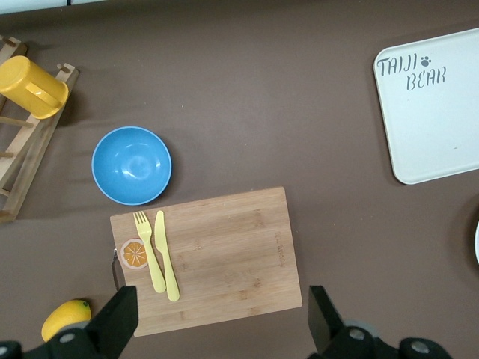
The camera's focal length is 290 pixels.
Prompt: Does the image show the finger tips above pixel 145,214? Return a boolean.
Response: false

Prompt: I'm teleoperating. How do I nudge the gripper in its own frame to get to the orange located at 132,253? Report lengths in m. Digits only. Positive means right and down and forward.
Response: (-0.194, 0.102, 0.363)

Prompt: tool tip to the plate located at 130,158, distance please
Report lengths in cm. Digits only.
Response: 42.6

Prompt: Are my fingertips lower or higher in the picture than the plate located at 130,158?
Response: lower

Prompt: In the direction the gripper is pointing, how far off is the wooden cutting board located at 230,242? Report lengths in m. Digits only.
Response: 0.375

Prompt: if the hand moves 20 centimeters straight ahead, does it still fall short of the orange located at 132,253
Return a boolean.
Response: true

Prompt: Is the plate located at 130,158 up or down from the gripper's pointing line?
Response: up

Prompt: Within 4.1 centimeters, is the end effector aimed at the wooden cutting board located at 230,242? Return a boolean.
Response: false

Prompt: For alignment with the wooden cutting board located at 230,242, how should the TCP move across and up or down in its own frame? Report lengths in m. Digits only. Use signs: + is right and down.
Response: (-0.013, 0.084)

